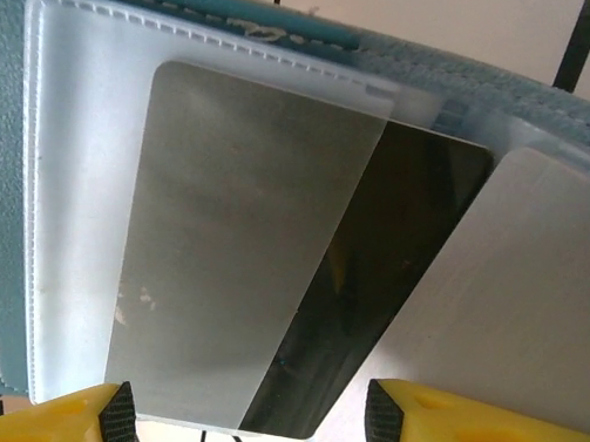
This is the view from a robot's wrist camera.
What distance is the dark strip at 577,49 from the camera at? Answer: It's about 8.1 centimeters away.
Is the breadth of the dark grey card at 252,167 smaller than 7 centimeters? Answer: yes
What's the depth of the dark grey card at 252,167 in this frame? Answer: I'd say 8.0 centimeters.
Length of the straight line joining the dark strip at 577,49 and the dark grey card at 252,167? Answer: That's roughly 6.1 centimeters.
